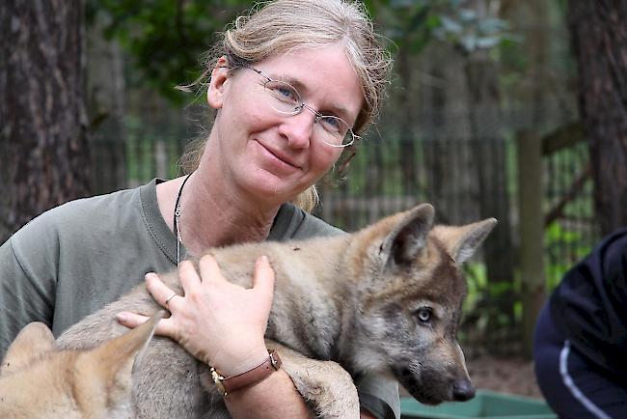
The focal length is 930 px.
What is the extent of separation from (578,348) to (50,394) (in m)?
3.71

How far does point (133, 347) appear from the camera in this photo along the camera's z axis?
287cm

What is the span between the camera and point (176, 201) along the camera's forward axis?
3857 millimetres

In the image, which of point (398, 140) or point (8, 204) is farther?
point (398, 140)

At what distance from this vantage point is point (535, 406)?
770 centimetres

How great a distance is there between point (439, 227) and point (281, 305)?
3.48 ft

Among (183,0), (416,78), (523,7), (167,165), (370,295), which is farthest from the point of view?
(523,7)

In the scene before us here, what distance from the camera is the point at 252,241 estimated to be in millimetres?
3959

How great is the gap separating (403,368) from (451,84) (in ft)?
66.9

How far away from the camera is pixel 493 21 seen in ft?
29.6

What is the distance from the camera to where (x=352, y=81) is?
12.1 feet

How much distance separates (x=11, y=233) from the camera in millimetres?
5914

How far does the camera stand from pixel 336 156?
3.77 m

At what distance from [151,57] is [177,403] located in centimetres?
623

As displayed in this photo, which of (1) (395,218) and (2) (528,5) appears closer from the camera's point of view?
(1) (395,218)

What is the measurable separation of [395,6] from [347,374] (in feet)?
19.2

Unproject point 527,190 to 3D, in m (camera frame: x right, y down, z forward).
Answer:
(2.55, -0.22, 11.06)

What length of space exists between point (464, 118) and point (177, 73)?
13.3ft

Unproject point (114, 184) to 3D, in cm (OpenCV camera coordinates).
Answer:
(-222, -27, 1037)

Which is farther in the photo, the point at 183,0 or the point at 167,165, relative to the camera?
the point at 167,165

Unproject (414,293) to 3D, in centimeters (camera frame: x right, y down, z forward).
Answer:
(40, 33, 370)

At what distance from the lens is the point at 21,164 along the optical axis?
19.2ft

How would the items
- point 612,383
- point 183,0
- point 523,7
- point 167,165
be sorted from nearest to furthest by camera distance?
point 612,383
point 183,0
point 167,165
point 523,7
